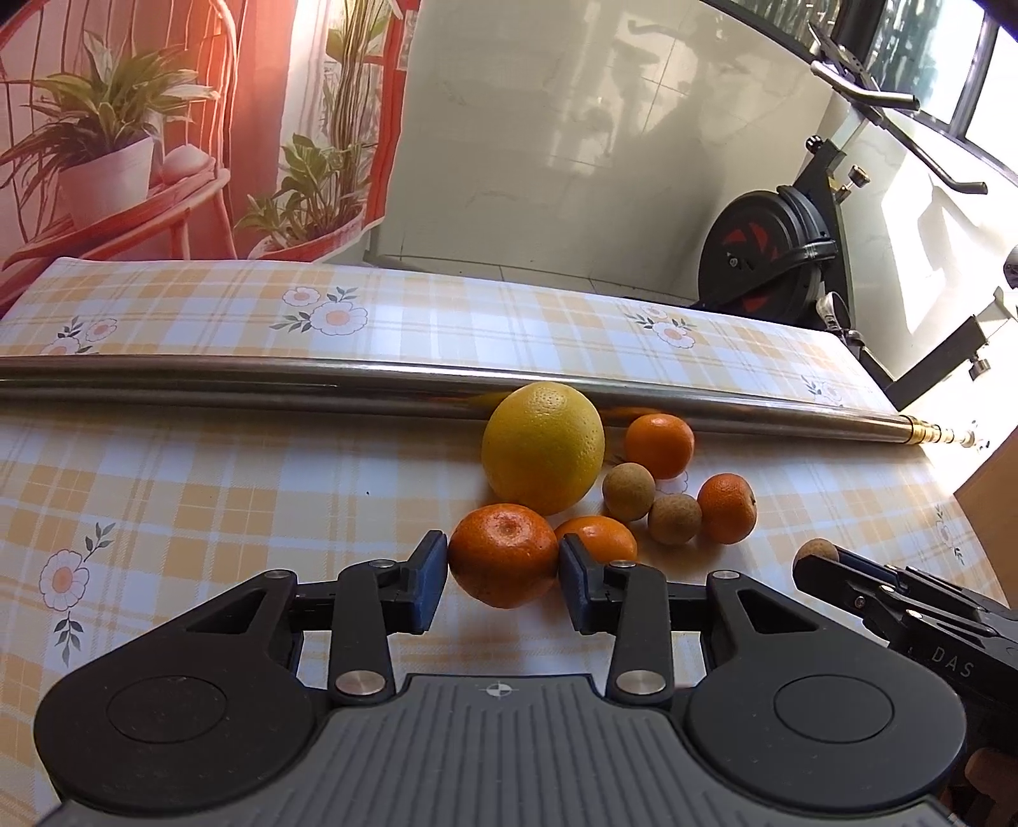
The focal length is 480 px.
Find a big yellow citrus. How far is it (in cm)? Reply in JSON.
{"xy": [543, 450], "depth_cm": 19.7}
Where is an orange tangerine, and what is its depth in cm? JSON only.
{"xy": [502, 543], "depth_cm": 13.7}
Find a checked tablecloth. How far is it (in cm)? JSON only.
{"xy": [223, 497], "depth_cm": 19.1}
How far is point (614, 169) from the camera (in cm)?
119.2
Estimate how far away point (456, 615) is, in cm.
18.4
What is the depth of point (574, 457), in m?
0.200
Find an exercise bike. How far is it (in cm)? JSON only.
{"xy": [775, 249], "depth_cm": 99.4}
